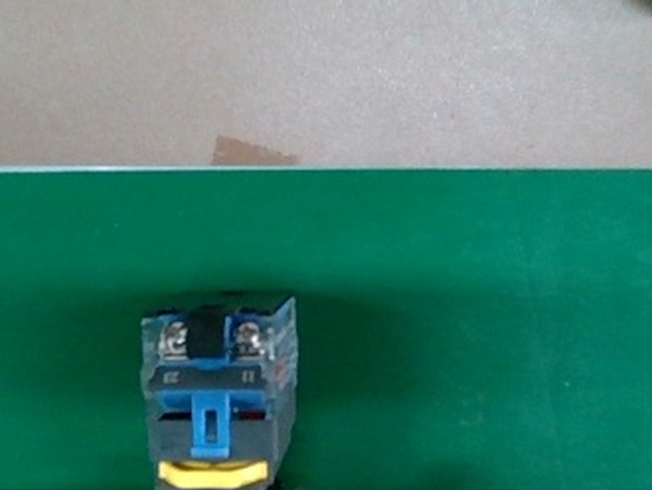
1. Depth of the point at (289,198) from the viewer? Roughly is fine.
~0.19m
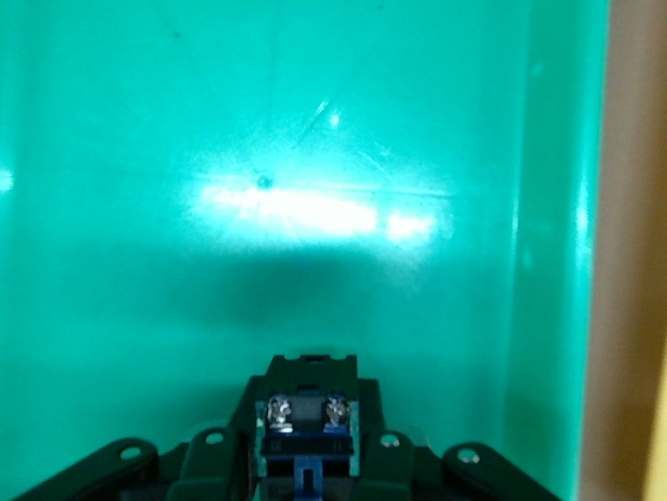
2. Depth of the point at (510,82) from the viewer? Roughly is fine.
~0.19m
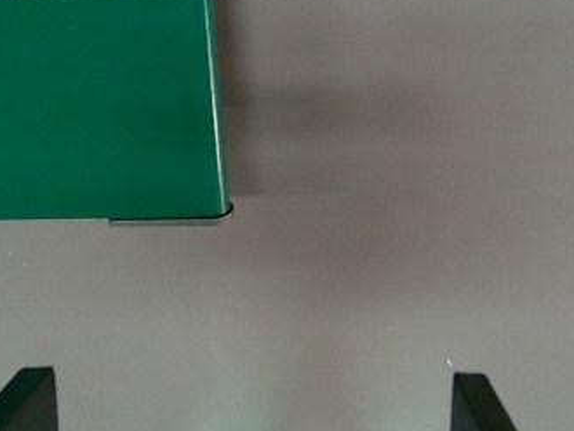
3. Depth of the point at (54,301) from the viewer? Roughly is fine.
~0.58m
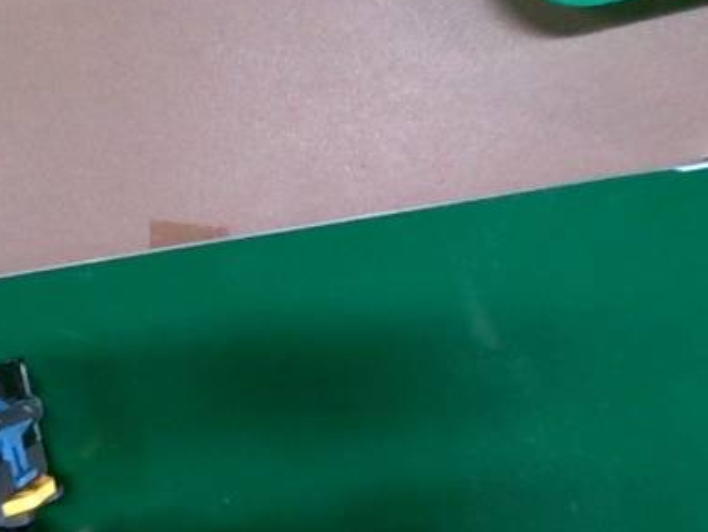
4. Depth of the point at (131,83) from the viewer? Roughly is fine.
~0.26m
